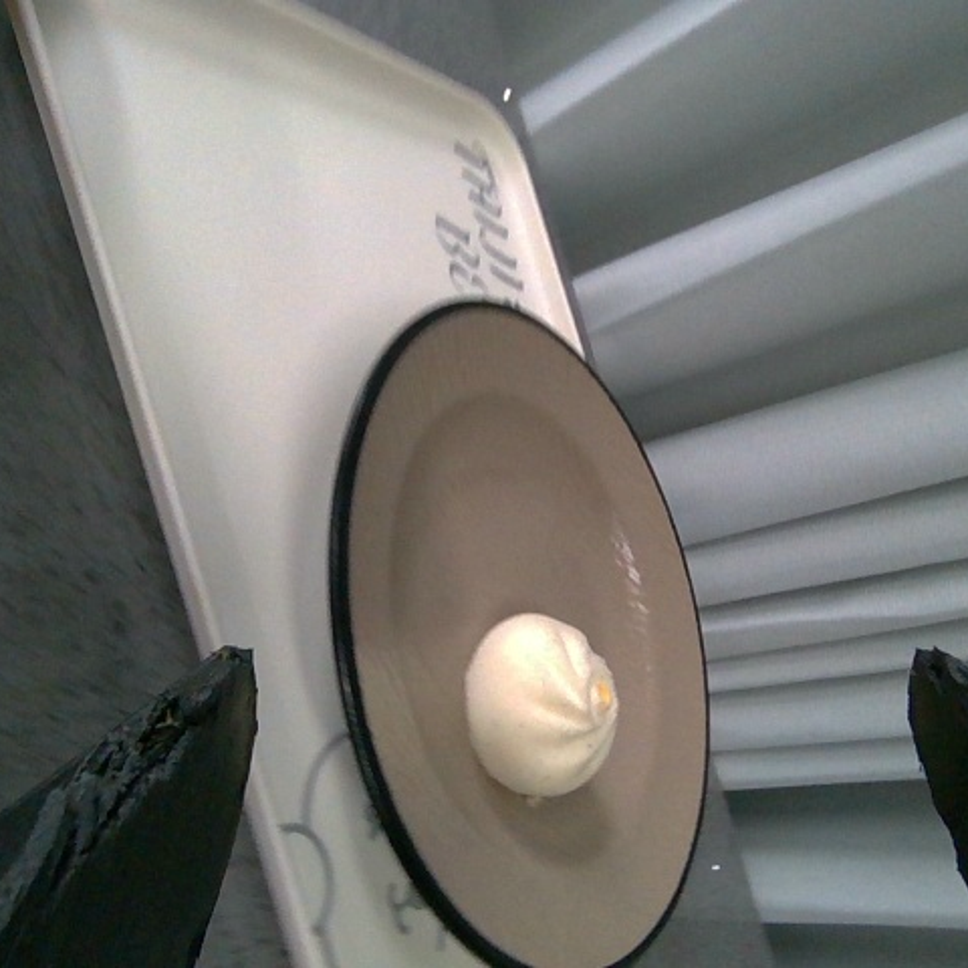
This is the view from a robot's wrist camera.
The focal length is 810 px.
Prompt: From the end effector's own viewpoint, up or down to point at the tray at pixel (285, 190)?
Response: Up.

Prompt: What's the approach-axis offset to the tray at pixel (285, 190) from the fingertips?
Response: ~23.3 cm.

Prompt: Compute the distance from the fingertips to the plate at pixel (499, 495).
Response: ~20.8 cm.

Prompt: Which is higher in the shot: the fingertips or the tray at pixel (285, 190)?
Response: The tray at pixel (285, 190).

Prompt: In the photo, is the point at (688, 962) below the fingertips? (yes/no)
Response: Yes.

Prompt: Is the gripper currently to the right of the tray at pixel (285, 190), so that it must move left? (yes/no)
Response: Yes.

